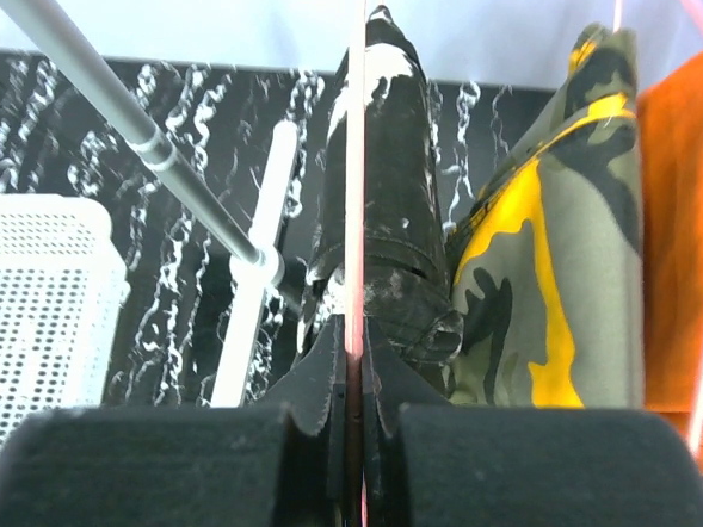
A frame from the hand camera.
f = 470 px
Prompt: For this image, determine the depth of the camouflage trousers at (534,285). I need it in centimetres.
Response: 30.0 centimetres.

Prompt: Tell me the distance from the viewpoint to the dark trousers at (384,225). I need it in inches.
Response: 8.8 inches.

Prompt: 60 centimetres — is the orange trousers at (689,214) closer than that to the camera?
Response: Yes.

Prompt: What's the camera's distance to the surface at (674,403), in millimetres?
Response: 260 millimetres.

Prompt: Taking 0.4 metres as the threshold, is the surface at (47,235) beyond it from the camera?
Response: Yes.

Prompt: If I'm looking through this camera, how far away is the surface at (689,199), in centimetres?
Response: 29.2 centimetres.

